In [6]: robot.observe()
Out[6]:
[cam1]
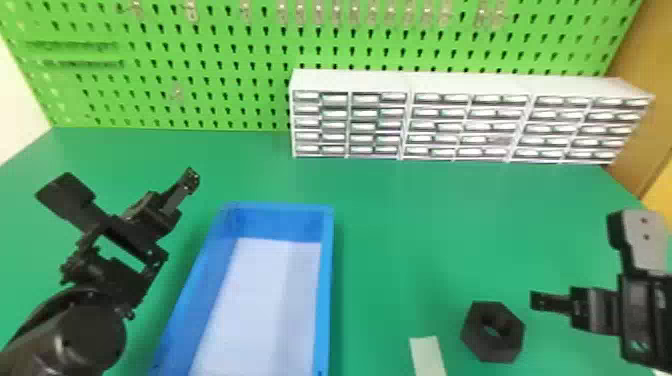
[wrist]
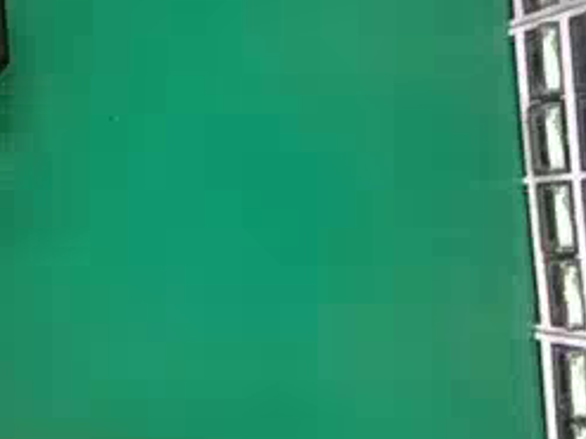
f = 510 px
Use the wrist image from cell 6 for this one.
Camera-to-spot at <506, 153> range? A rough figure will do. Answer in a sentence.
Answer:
The spot at <506, 153> appears at a camera distance of 57cm.
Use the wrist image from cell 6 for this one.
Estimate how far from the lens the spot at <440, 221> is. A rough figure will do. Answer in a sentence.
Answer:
From the lens, the spot at <440, 221> is about 50cm away.
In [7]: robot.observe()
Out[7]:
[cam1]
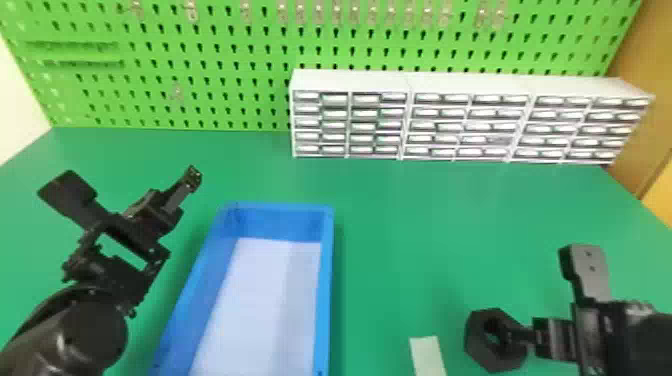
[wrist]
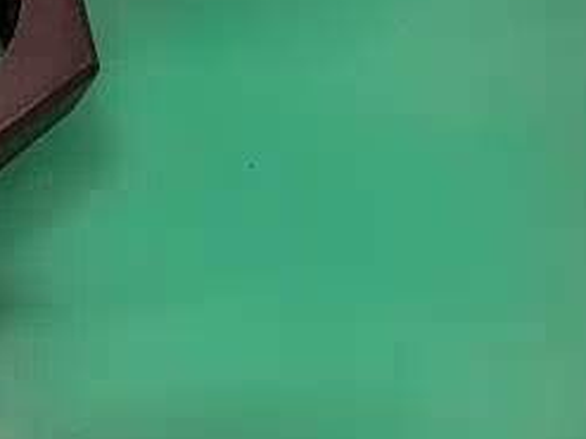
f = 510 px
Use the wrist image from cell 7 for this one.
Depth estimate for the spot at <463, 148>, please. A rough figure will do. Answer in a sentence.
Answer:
The photo places the spot at <463, 148> at a depth of 31cm.
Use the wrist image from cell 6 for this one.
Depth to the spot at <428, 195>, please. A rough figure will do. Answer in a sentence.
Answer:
The spot at <428, 195> is at a depth of 49cm.
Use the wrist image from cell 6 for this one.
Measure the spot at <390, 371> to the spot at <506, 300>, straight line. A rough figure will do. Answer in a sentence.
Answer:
Measured in 3D, the distance from the spot at <390, 371> to the spot at <506, 300> is 19cm.
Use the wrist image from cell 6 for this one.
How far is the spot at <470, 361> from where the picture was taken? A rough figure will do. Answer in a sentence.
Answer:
The distance between the camera and the spot at <470, 361> comes out to 52cm.
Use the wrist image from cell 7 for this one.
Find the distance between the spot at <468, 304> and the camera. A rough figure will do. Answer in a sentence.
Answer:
The estimated depth of the spot at <468, 304> from the camera is 31cm.
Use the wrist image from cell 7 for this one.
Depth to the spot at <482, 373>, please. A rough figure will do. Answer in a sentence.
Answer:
Looking through the camera, the spot at <482, 373> is about 31cm away.
